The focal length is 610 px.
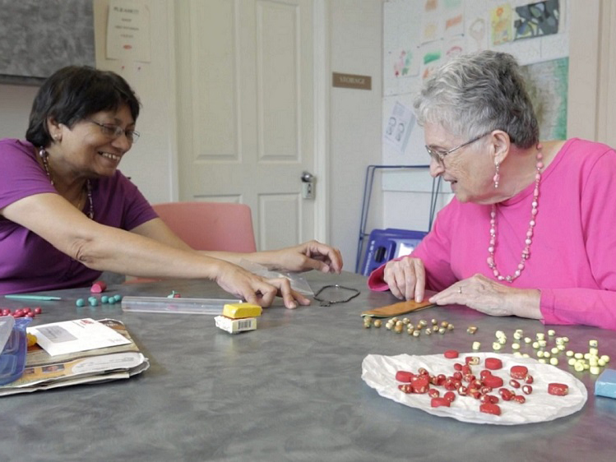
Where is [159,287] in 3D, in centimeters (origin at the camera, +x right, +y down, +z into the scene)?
(-39, 15, 161)

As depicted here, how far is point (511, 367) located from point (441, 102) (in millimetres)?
710

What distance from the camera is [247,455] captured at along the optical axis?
630mm

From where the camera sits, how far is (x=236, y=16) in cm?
367

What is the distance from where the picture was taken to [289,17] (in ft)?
12.8

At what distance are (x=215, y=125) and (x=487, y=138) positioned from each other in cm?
250

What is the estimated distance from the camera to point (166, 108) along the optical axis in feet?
11.0

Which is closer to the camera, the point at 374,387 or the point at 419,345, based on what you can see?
the point at 374,387

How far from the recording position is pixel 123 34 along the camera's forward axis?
318 cm

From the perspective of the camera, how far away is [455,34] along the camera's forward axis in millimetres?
3744

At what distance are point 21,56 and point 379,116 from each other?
8.04ft

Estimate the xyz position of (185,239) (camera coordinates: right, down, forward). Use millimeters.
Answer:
(-453, 32, 2252)

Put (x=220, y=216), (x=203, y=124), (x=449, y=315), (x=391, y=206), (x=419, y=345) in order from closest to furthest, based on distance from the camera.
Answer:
1. (x=419, y=345)
2. (x=449, y=315)
3. (x=220, y=216)
4. (x=203, y=124)
5. (x=391, y=206)

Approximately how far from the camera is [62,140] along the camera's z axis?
1752mm

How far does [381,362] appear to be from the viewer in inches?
35.4

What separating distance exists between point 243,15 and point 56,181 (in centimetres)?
223

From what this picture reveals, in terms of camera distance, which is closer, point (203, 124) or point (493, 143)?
point (493, 143)

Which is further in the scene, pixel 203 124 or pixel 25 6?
pixel 203 124

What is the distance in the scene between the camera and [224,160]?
3.71 meters

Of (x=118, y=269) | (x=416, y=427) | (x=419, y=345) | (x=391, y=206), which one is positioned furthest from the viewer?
(x=391, y=206)

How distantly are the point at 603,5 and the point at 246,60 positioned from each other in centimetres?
198

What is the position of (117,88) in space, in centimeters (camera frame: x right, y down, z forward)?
(-55, -41, 177)

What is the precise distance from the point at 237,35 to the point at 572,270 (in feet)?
9.33
